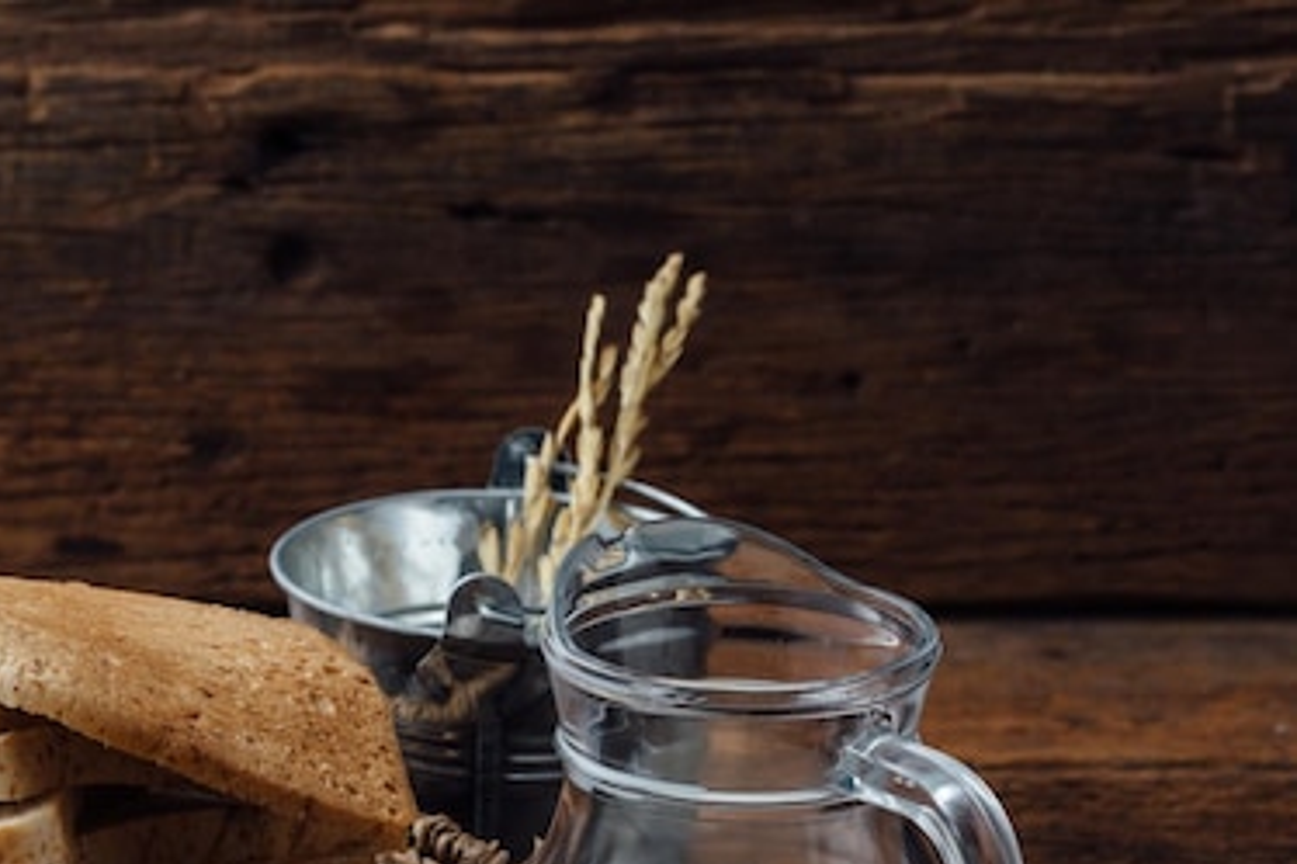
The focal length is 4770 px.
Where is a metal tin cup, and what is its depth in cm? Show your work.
Pixel: (445, 640)
Opposite edges: (386, 497), (532, 844)
Apparent size = √((532 - 386)² + (844 - 497)²) = 376 px
True size ≈ 9.6 cm
Distance = focal length · true size / apparent size = 4770 · 9.6 / 376 = 121.8 cm
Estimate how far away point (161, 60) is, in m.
1.540
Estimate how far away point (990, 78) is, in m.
1.544
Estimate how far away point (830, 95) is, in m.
1.543
